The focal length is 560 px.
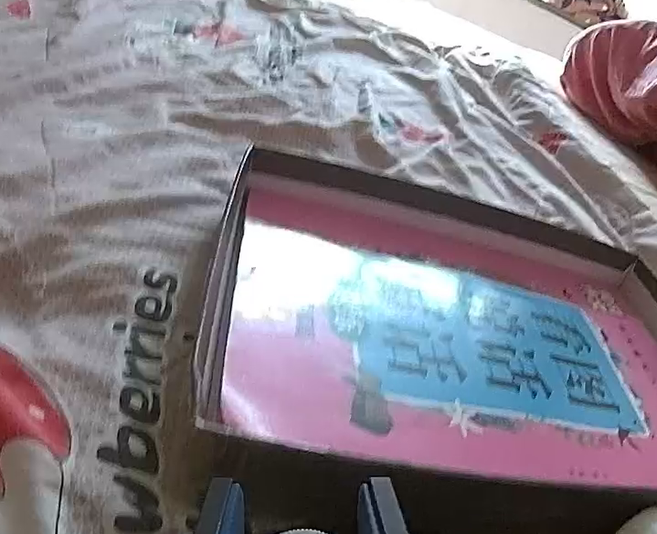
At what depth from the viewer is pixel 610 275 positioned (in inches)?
15.57

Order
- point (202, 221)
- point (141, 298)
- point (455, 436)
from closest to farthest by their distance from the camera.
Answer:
point (455, 436), point (141, 298), point (202, 221)

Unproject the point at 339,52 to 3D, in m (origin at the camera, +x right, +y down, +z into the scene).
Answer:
(0.016, -0.277, 0.686)

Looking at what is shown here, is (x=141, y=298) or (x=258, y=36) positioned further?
(x=258, y=36)

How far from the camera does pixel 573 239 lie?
0.38m

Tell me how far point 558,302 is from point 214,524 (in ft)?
1.01

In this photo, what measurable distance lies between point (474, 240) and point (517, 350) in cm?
11.1

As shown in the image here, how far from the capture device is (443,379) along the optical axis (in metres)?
0.25

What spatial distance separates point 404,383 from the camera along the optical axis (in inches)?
9.33

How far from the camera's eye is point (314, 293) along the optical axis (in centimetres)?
27.3

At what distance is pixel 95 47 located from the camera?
49.2 centimetres

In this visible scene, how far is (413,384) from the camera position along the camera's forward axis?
23.9 cm

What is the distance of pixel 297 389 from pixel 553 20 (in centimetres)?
316.6

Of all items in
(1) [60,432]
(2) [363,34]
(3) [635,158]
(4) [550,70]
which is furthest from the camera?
(4) [550,70]

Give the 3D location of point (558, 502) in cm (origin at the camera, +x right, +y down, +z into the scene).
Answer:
(8.2, 7.9, 17.2)

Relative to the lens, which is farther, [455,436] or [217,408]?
[455,436]

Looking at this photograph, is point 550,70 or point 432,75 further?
point 550,70

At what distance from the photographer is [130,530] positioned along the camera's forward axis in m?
0.14

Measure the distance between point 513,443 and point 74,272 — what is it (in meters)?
0.21

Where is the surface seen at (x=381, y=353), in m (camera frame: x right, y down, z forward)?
(0.024, 0.039, 0.250)

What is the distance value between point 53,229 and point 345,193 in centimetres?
18.0

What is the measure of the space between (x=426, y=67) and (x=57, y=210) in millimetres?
596

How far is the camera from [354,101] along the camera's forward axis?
0.55 meters
